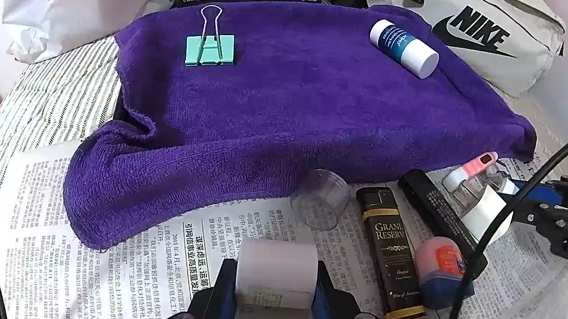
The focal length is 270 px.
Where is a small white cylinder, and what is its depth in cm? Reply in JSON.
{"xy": [277, 275], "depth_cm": 10.0}
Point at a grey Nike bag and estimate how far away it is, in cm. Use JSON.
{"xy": [469, 14], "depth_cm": 23.1}
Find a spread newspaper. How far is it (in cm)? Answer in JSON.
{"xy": [98, 305], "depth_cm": 10.8}
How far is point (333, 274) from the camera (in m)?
0.13
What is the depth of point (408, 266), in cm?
12.3
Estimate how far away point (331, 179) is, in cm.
13.2
